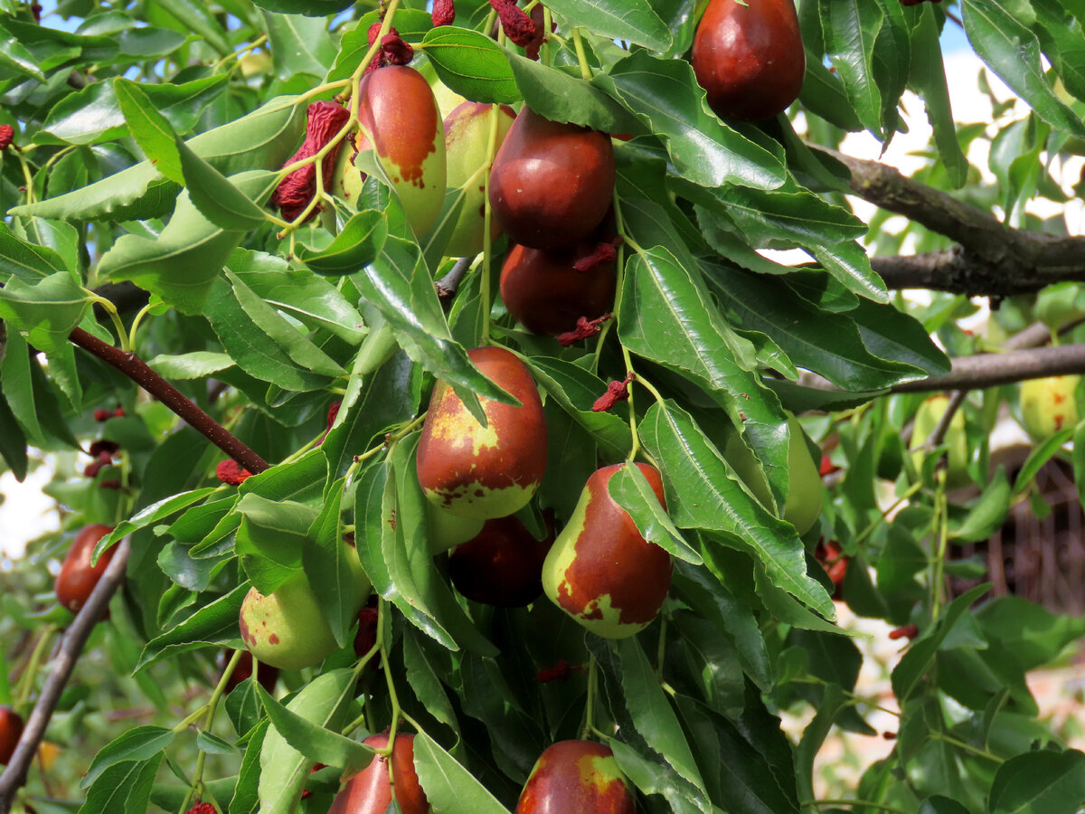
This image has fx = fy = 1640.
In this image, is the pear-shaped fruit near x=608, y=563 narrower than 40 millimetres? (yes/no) yes
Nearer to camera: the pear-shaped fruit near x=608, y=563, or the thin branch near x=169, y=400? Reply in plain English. the pear-shaped fruit
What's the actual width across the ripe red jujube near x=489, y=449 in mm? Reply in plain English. I'd estimate 28 millimetres.
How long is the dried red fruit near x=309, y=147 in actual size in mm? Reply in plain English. Maybe 31 millimetres.
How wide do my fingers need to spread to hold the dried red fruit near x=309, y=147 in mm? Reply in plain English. It measures about 11 millimetres.
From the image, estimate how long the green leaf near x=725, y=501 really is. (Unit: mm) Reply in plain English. 60 millimetres or so.
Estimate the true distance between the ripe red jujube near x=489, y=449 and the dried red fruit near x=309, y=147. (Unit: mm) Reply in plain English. About 93 millimetres, straight-line.
